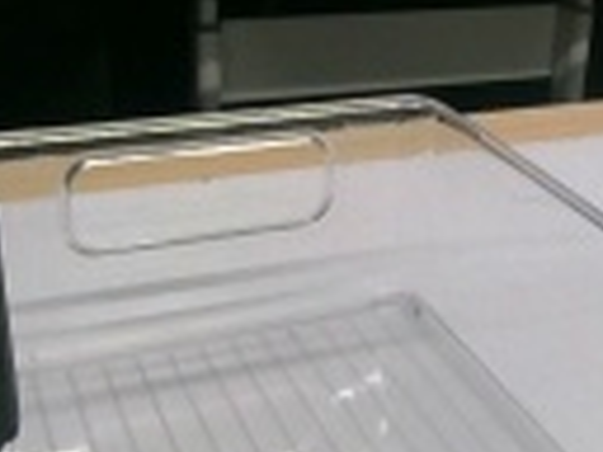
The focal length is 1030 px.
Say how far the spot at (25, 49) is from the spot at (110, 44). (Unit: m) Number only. 0.114
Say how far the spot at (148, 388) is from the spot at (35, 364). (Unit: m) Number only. 0.039
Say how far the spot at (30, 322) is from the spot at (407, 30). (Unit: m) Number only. 1.616
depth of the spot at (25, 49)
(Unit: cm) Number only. 145.5
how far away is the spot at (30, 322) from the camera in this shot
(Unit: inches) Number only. 14.3
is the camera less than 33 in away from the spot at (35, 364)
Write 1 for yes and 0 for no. 1
